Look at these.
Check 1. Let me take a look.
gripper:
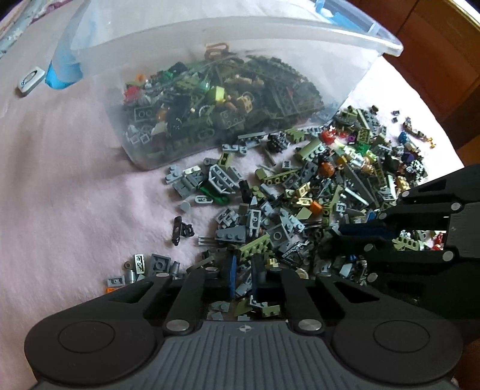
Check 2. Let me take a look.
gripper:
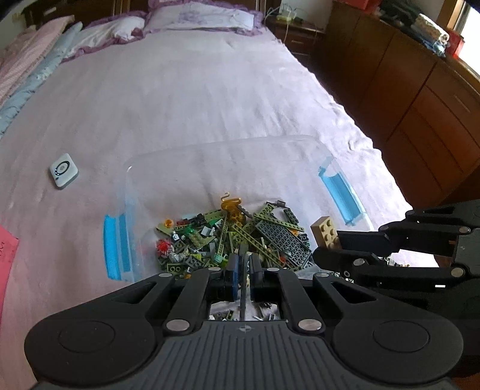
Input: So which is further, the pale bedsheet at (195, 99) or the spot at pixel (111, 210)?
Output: pale bedsheet at (195, 99)
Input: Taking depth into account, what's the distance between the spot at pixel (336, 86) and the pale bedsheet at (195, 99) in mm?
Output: 1451
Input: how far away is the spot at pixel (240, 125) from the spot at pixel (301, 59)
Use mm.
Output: 1414
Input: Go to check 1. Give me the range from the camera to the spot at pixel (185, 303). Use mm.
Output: 71
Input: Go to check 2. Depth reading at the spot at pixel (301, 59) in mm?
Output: 1467
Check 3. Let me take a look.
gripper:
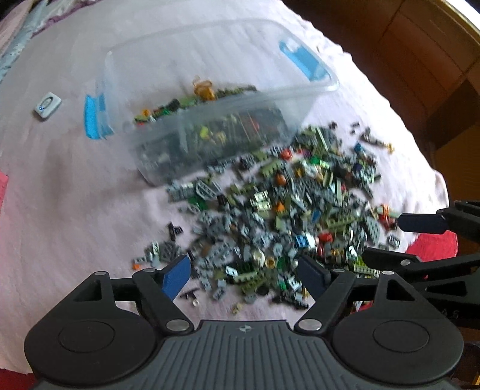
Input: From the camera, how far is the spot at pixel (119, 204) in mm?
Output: 288
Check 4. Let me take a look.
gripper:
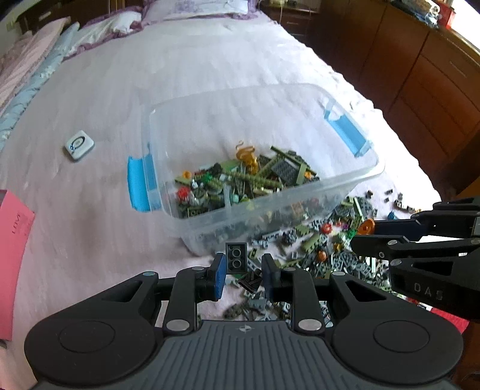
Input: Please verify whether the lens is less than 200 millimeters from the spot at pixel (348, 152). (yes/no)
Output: no
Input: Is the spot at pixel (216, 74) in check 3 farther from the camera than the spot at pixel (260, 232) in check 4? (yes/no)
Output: yes
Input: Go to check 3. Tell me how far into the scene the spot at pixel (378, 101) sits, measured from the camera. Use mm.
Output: 452
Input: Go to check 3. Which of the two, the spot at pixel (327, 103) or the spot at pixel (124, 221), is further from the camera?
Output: spot at pixel (327, 103)
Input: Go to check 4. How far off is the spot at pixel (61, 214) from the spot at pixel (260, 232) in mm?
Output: 378
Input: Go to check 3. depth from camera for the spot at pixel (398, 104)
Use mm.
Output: 1018
